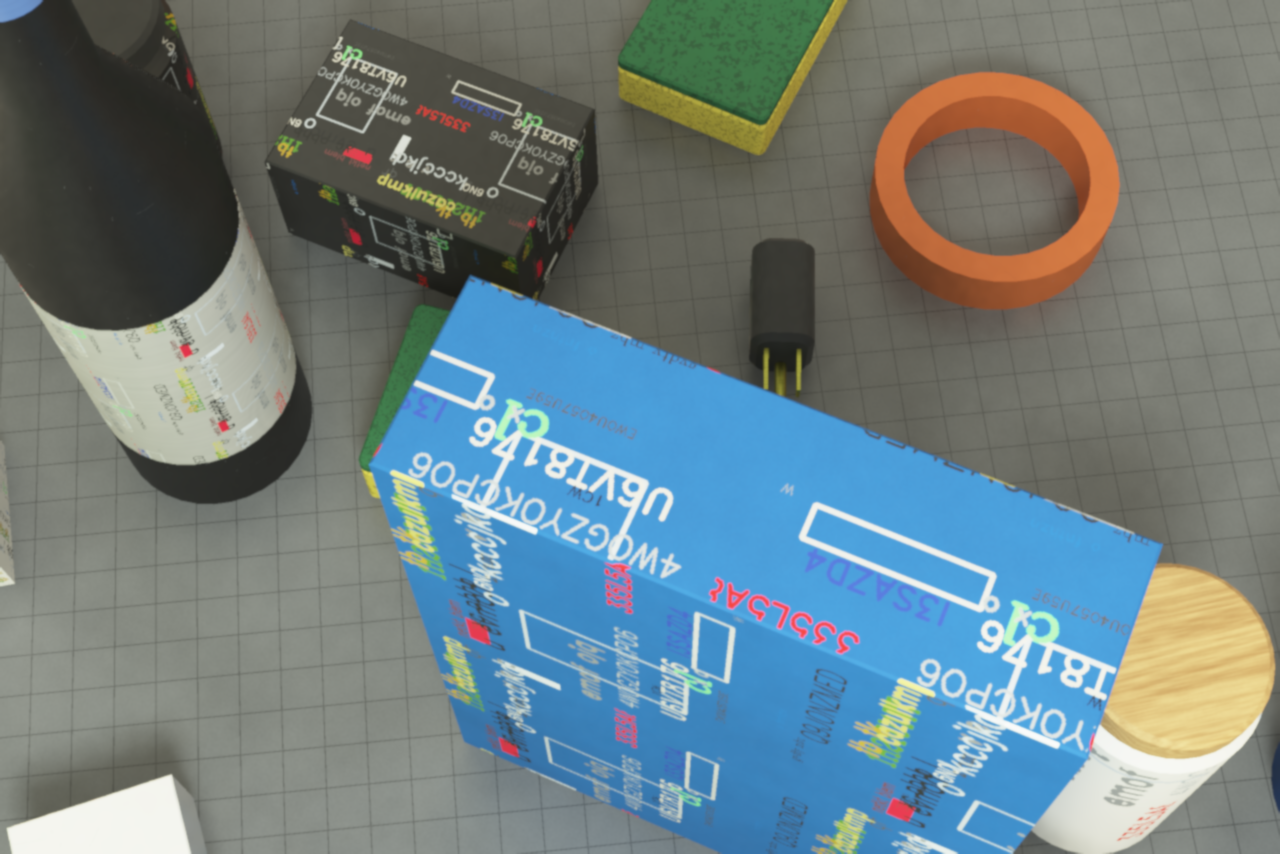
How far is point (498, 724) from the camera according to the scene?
2.211ft

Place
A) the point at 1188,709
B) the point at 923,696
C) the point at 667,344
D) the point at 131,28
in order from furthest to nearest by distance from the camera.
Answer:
the point at 667,344
the point at 131,28
the point at 1188,709
the point at 923,696

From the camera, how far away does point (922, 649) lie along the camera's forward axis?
461 millimetres

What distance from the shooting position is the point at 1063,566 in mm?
469

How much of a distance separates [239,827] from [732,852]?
180 millimetres

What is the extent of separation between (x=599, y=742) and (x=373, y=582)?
0.497 ft

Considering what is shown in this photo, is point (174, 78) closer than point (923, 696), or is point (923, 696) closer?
point (923, 696)

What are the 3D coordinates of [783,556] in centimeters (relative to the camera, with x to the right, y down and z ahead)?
(3.5, 3.1, 47.1)

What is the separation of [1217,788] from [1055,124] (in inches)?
10.93

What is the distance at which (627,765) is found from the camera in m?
0.647

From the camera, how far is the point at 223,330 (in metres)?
0.657

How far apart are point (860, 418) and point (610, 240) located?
12.9 centimetres

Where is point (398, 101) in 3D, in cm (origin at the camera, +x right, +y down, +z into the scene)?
(-9.6, -12.9, 77.1)

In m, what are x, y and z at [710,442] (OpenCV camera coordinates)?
(0.017, 0.004, 0.483)

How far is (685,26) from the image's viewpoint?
818 millimetres

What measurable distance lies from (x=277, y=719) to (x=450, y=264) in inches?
7.44

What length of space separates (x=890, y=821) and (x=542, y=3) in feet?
1.424

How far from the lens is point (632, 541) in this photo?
47.3cm

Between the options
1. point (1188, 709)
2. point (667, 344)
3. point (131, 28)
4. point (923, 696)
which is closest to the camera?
point (923, 696)

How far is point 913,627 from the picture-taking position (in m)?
0.463

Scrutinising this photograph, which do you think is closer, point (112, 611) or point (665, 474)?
point (665, 474)

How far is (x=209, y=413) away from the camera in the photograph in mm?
694
